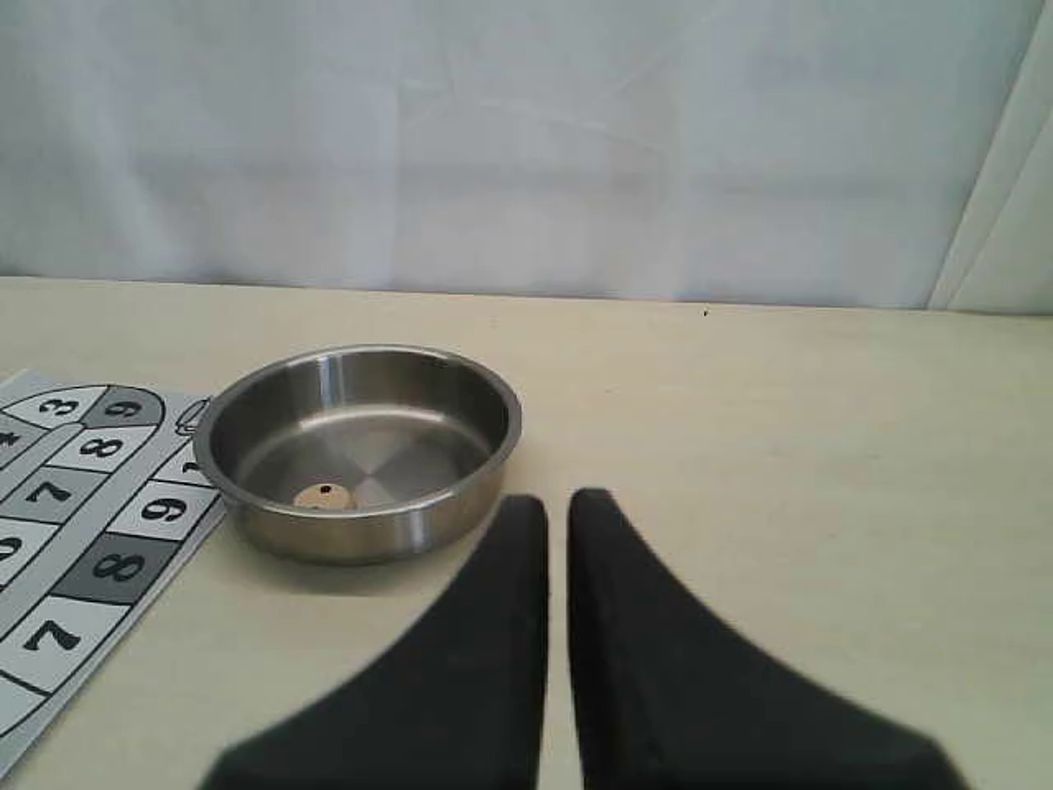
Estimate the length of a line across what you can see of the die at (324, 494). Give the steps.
Real span ≈ 2.7 cm
Opposite edges: (300, 493), (353, 497)
Apparent span = √((353 − 300)² + (497 − 493)²) = 53 px
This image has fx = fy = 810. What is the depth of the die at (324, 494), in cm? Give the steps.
Distance = focal length × real span / apparent span = 810 × 2.7 / 53 = 41.3 cm
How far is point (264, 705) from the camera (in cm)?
34.3
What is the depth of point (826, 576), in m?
0.415
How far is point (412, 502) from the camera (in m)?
0.393
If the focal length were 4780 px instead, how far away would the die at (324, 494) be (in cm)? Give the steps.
Distance = focal length × real span / apparent span = 4780 × 2.7 / 53 = 243.5 cm
